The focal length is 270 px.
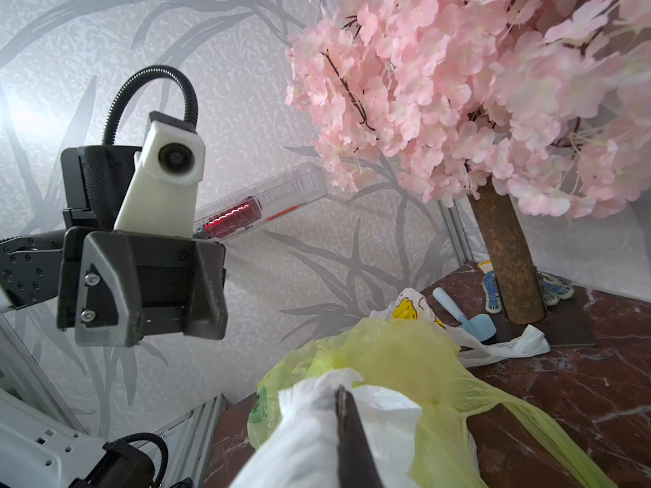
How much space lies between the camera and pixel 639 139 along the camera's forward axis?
19.0cm

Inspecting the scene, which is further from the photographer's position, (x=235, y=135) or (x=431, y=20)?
(x=235, y=135)

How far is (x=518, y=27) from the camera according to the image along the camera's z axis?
0.260m

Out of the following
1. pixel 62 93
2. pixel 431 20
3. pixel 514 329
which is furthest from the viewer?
pixel 62 93

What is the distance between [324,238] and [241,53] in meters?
0.437

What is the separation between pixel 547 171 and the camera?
0.240 meters

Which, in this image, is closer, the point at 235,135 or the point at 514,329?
the point at 514,329

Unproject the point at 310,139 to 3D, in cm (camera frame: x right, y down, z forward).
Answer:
(-3.6, -23.6, 67.0)

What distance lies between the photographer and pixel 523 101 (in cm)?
18.2

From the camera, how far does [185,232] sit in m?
0.214

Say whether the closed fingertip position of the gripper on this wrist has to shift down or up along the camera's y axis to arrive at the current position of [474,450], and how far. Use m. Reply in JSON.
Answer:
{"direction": "down", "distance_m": 0.169}

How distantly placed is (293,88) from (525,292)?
0.464 meters

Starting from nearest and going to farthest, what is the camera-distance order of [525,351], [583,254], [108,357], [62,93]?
[525,351] → [583,254] → [62,93] → [108,357]

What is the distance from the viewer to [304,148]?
670 millimetres

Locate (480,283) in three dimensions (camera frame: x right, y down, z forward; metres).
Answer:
(0.347, 0.083, 0.603)

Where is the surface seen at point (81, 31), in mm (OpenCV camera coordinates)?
(-485, -395, 563)

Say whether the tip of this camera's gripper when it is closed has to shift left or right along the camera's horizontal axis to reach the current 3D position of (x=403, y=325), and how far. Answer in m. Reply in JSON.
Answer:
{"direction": "right", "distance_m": 0.104}

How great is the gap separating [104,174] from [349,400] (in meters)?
0.252

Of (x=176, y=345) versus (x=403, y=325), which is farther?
(x=176, y=345)

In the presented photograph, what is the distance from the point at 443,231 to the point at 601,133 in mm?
577

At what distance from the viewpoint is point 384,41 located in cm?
34.7

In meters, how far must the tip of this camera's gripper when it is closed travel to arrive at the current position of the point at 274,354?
0.660

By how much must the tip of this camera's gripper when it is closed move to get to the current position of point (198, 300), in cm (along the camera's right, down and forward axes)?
(-9.1, -1.5, 9.7)

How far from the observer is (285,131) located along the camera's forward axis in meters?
0.657

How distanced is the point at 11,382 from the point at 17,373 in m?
0.015

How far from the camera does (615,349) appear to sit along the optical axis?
0.340 meters

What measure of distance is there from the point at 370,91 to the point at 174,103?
0.456 meters
